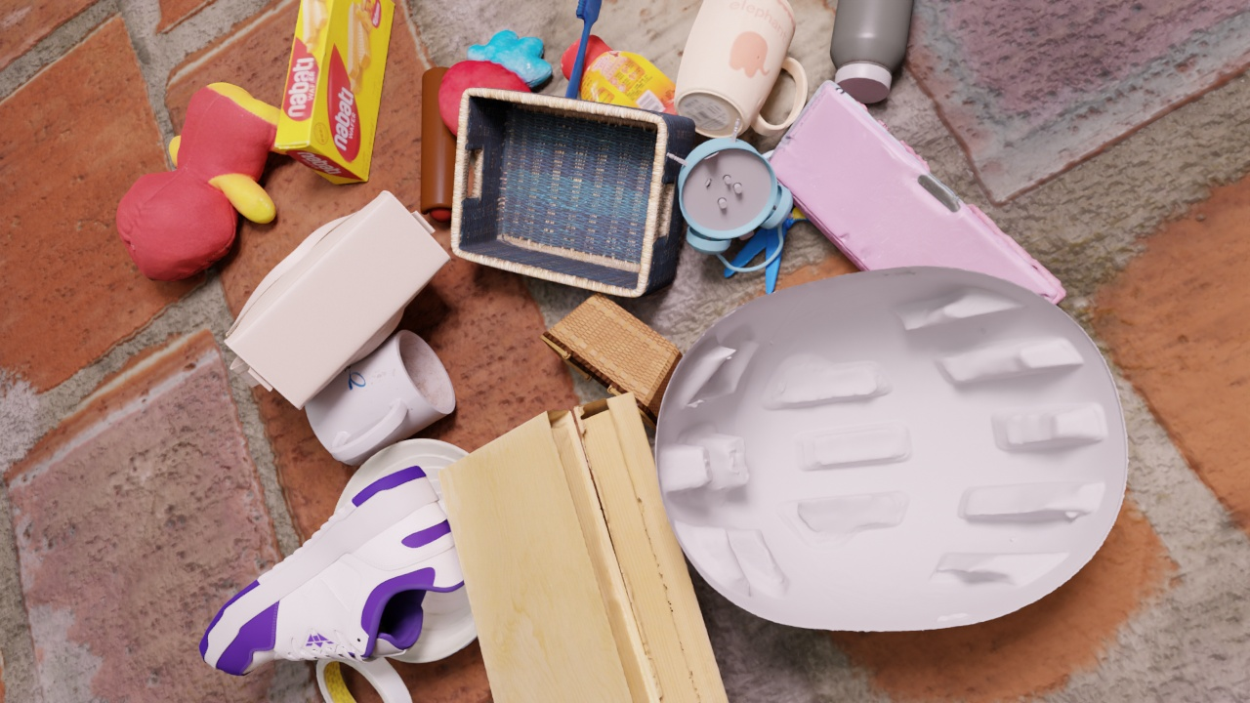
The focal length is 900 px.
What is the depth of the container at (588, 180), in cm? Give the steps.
Endpoints: (454, 182), (682, 217)
Real span ≈ 19.2 cm
Span in the image = √((682 - 454)² + (217 - 182)²) = 231 px
Distance = focal length × real span / span in the image = 900 × 19.2 / 231 = 74.8 cm
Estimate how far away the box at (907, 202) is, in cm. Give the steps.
Endpoints: (817, 89), (1056, 304)
Real span ≈ 23.7 cm
Span in the image = √((1056 - 817)² + (304 - 89)²) = 321 px
Distance = focal length × real span / span in the image = 900 × 23.7 / 321 = 66.4 cm
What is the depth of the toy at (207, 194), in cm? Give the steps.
Endpoints: (270, 105), (149, 278)
Real span ≈ 21.3 cm
Span in the image = √((270 - 149)² + (278 - 105)²) = 211 px
Distance = focal length × real span / span in the image = 900 × 21.3 / 211 = 90.9 cm
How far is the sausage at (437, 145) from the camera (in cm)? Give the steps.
Endpoints: (439, 67), (437, 221)
Real span ≈ 14.6 cm
Span in the image = √((439 - 437)² + (221 - 67)²) = 154 px
Distance = focal length × real span / span in the image = 900 × 14.6 / 154 = 85.3 cm
